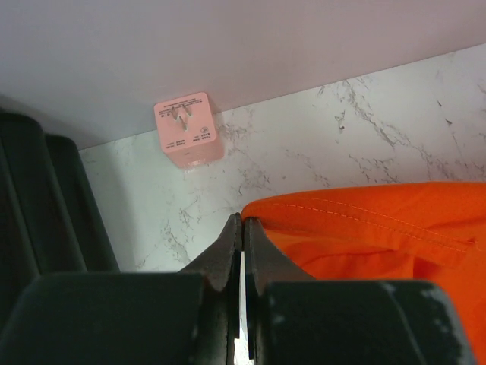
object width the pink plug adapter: 6.0 cm
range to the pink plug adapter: 31.1 cm
